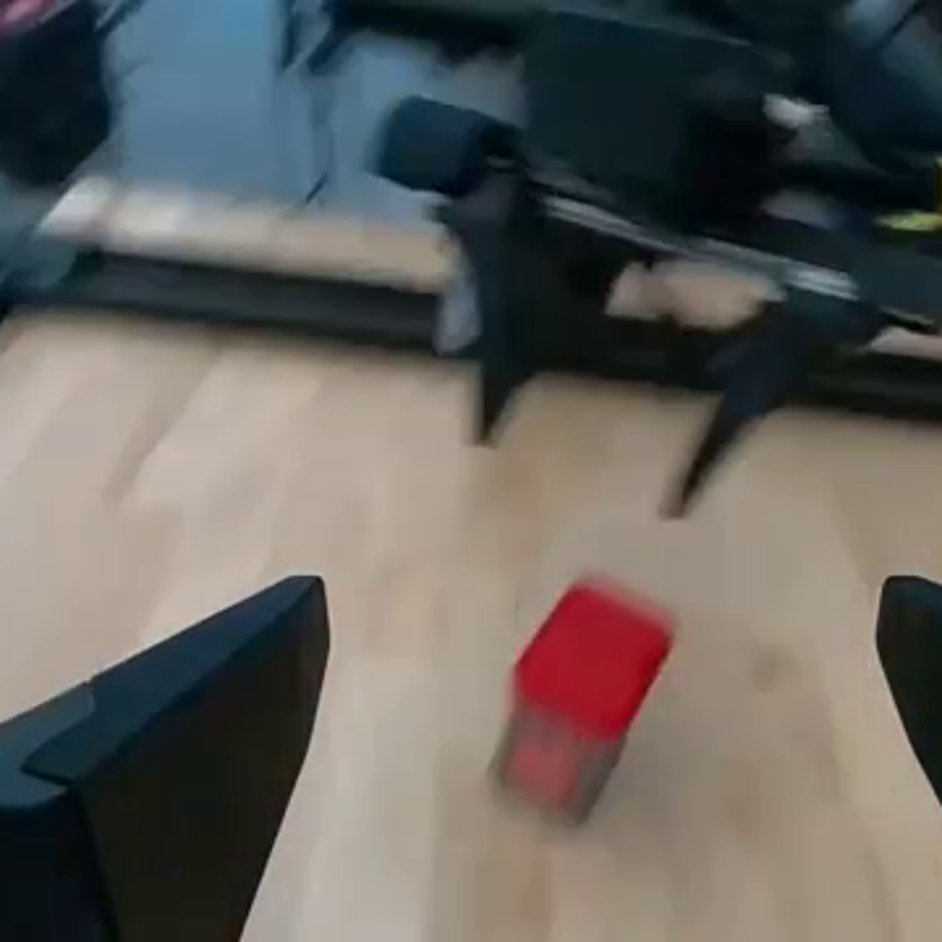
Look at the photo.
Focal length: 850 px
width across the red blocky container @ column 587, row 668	0.044 metres.
